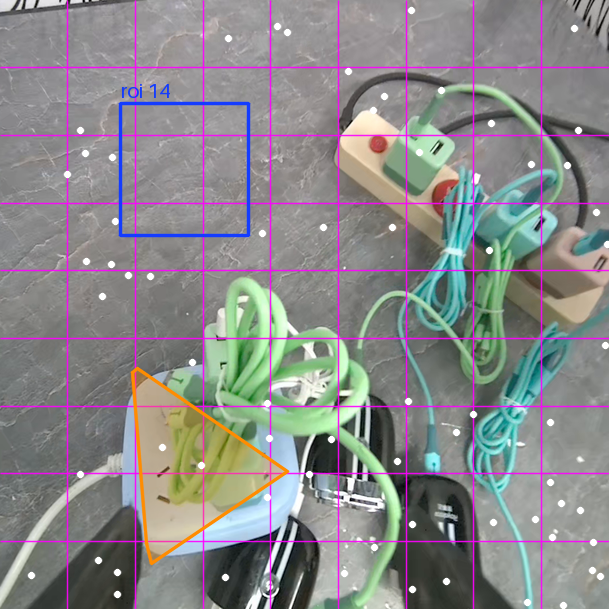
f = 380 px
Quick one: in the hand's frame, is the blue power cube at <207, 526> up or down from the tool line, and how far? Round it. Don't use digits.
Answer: Ten centimetres down
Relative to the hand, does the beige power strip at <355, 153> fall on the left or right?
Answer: Right
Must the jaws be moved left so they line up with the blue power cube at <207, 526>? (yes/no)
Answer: Yes
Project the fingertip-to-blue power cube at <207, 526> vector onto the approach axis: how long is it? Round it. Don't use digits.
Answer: Six centimetres
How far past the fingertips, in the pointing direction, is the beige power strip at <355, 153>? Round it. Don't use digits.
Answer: Thirty centimetres
